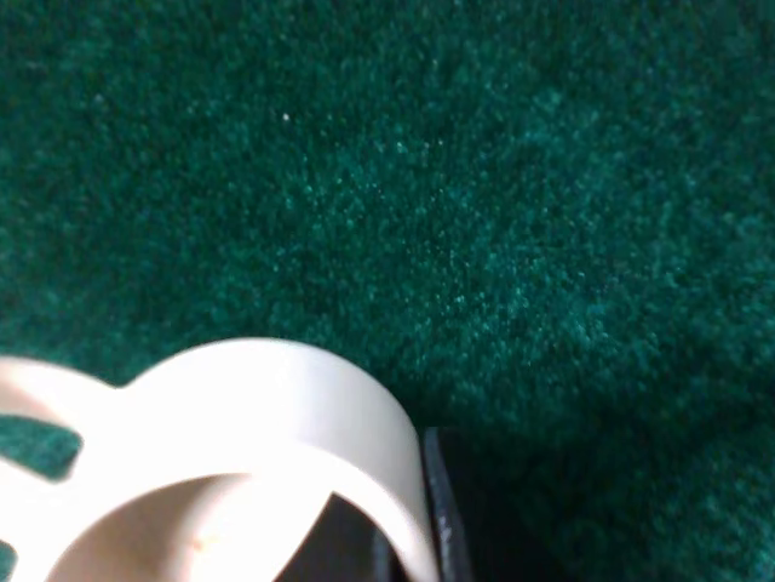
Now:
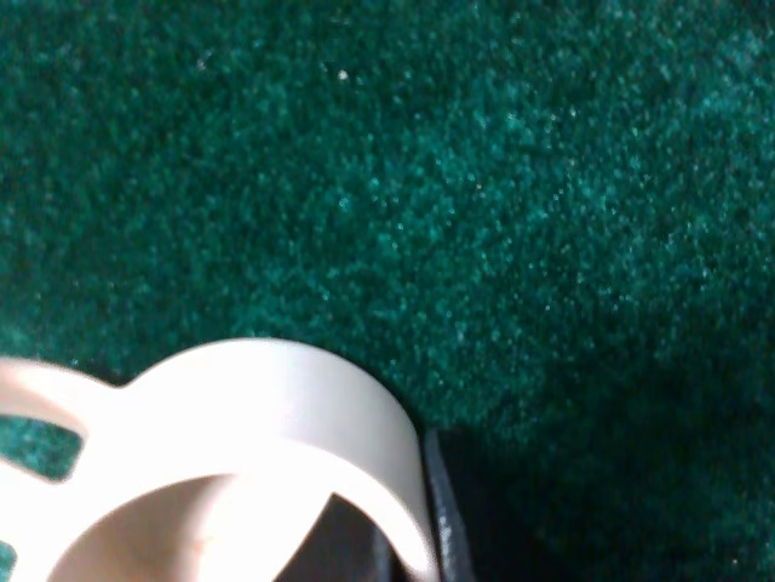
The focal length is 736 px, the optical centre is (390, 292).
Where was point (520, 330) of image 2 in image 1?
[413, 291]
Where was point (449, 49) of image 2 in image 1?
[358, 99]
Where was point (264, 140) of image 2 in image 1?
[233, 159]
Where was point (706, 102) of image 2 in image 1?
[529, 134]
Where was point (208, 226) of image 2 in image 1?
[194, 219]
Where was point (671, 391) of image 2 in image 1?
[520, 334]
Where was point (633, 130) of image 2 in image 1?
[483, 153]
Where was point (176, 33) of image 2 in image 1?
[172, 88]
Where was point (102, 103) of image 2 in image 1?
[121, 135]
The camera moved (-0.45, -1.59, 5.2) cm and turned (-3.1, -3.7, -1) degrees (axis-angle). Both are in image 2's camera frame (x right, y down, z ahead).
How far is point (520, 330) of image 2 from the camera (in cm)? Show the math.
Same point in image 1: (413, 291)
Lens distortion: small
Without the rotation = (413, 291) rotated by (3.1, 3.7, 1) degrees = (461, 252)
Disparity in y = 252 − 330 = -78 px
Pixels from centre = 252 − 292 = -40 px
Depth = (focal length × move down − pixels from centre × move ahead) ÷ disparity = (736 × (-1.59) − (-40) × 5.2) ÷ (-78) = (-1170.24 − (-208)) ÷ (-78) = -962.24 ÷ (-78) = 12.3 cm
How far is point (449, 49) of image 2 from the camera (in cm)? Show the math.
Same point in image 1: (358, 99)
Lens distortion: small
Without the rotation = (358, 99) rotated by (3.1, 3.7, 1) degrees = (409, 56)
Disparity in x = 409 − 449 = -40 px
Pixels from centre = 409 − 390 = 19 px
Depth = (focal length × move right − pixels from centre × move ahead) ÷ disparity = (736 × (-0.45) − 19 × 5.2) ÷ (-40) = (-331.2 − 98.8) ÷ (-40) = -430 ÷ (-40) = 10.8 cm
